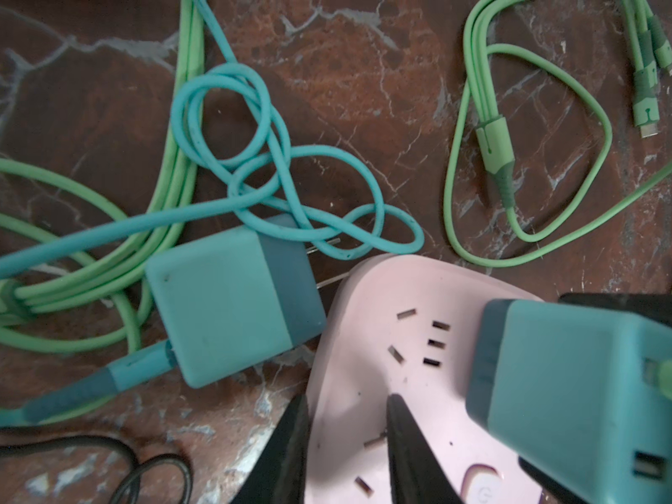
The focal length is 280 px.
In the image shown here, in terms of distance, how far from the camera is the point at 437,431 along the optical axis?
0.329 ft

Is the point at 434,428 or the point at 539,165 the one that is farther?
the point at 539,165

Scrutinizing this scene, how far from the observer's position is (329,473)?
9.2cm

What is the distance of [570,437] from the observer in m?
0.063

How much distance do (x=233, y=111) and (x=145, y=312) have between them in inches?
3.02

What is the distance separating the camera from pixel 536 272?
15.7 cm

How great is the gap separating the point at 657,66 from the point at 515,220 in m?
0.168

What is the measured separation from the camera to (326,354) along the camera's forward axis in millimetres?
96

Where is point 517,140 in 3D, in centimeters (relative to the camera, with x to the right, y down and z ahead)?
(10.0, -5.7, 15.1)

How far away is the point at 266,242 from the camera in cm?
9.1

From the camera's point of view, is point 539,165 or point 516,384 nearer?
point 516,384

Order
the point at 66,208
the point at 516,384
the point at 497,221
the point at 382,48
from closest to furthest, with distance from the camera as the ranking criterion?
the point at 516,384
the point at 66,208
the point at 382,48
the point at 497,221

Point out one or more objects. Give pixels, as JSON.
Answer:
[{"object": "teal cable", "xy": [279, 166]}]

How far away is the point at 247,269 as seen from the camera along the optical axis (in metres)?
0.089

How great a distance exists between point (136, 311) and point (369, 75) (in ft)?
0.426

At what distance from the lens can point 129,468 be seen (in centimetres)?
10.6

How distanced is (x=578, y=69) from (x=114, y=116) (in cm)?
23.7

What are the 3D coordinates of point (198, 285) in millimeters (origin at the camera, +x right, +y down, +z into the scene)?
(-40, 9, 85)
